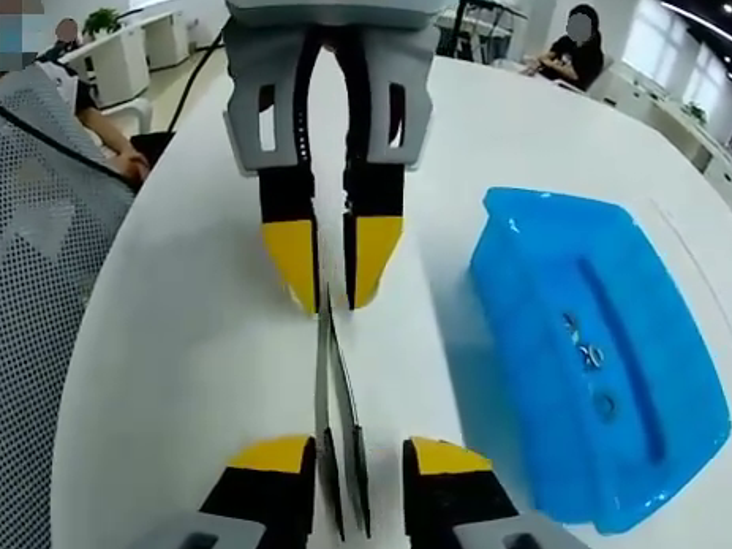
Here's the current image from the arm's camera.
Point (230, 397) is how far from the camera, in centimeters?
Looks like 13.2 centimeters.
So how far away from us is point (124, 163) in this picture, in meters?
Depth: 0.570 meters.
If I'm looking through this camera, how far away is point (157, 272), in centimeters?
Roughly 17.1 centimeters from the viewpoint.
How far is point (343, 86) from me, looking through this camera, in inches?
The depth is 15.0 inches.
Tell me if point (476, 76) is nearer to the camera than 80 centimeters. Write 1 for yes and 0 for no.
1
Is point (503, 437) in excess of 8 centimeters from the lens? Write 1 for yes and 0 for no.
1
